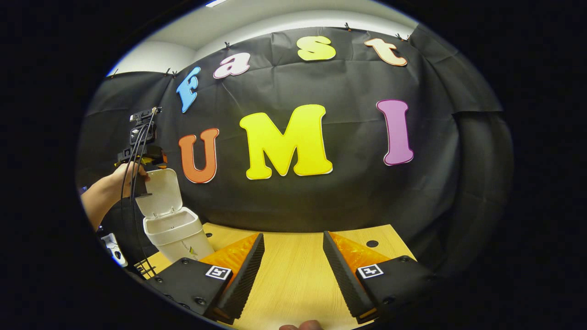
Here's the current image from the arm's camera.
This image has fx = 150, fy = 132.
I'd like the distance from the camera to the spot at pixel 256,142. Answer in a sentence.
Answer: The spot at pixel 256,142 lies at roughly 0.593 m from the camera.
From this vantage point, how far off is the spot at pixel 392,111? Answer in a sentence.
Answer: The spot at pixel 392,111 appears at a camera distance of 0.471 m.
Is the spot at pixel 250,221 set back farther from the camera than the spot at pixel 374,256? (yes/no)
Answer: Yes
